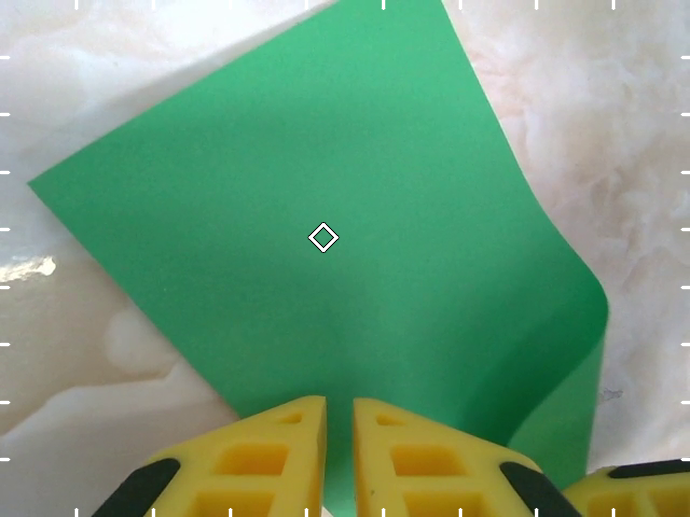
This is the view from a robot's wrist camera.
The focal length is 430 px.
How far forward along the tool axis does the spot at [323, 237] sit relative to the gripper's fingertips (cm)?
Around 1.5 centimetres.
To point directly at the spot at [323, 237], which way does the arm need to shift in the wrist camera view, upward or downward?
Up.
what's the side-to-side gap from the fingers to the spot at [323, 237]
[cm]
0.4 centimetres to the left.
